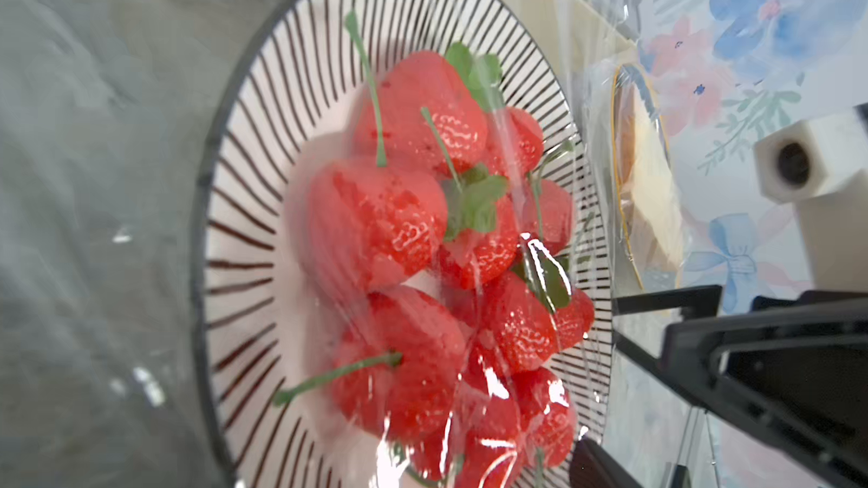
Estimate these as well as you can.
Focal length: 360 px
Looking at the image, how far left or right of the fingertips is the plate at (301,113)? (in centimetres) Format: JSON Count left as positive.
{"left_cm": 3.4}
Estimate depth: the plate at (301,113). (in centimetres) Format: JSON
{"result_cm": 9.6}
